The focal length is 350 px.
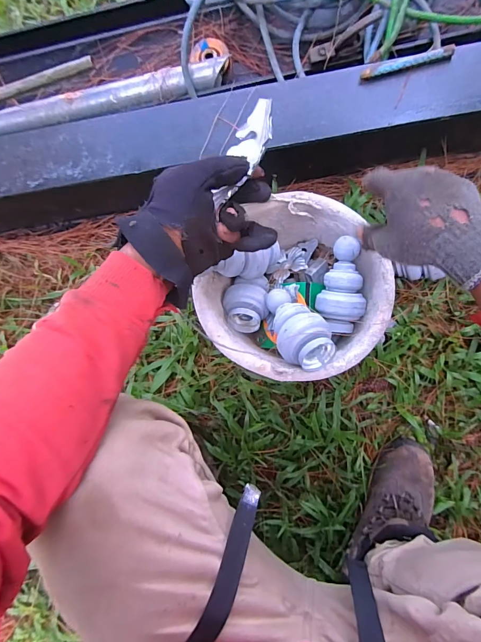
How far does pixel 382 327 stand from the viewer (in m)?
0.46

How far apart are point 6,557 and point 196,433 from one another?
453 mm

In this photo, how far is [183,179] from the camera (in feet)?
1.03

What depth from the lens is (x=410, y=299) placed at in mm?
599

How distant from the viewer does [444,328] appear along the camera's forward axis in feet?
1.89

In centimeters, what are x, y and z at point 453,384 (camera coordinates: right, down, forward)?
(38.2, 11.0, 58.1)

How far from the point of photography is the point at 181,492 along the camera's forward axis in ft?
1.10

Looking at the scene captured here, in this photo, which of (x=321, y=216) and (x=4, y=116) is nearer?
(x=321, y=216)

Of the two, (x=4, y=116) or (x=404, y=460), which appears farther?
(x=4, y=116)

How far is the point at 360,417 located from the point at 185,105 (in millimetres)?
576

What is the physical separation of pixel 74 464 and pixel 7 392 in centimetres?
6.8

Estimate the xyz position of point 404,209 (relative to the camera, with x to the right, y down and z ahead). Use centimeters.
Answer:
(15.9, -10.7, 31.4)

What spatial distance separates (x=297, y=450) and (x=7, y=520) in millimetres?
428

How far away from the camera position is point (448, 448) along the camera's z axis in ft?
1.92

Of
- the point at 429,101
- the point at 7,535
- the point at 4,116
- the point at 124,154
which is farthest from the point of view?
the point at 4,116

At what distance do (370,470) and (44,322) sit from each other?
55.5cm

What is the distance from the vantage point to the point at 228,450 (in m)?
0.66

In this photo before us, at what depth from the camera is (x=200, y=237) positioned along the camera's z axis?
1.083 ft

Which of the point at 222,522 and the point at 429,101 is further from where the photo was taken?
the point at 429,101

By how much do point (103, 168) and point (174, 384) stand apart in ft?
1.23

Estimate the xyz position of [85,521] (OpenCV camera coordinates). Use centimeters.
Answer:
(-11.7, 15.5, 29.3)

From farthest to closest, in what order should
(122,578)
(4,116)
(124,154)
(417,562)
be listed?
(4,116)
(124,154)
(417,562)
(122,578)

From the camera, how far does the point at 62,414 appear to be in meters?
0.26
